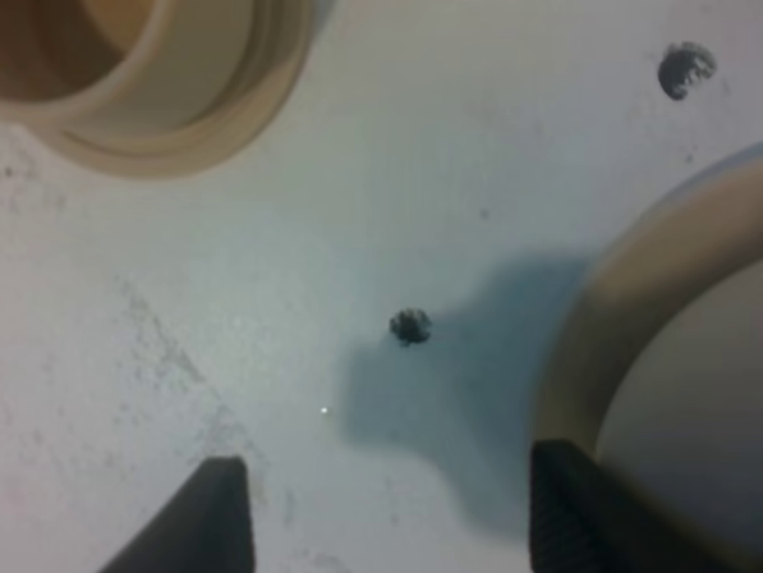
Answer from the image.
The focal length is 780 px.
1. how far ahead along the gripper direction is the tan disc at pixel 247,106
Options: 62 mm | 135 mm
62 mm
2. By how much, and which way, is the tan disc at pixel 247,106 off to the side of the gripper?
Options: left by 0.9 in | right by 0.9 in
left by 0.9 in
